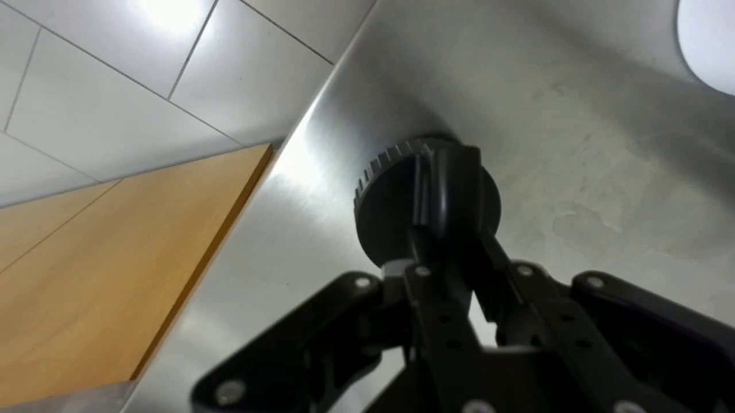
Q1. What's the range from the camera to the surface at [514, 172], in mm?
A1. ~238 millimetres.

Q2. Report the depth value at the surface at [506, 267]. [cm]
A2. ~13.0 centimetres.

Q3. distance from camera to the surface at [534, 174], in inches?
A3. ~9.4 inches.

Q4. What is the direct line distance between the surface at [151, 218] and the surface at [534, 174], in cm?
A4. ~69.6 centimetres.

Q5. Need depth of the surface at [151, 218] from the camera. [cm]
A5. ~74.3 centimetres.

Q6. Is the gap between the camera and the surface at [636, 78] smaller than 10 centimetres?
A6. No.

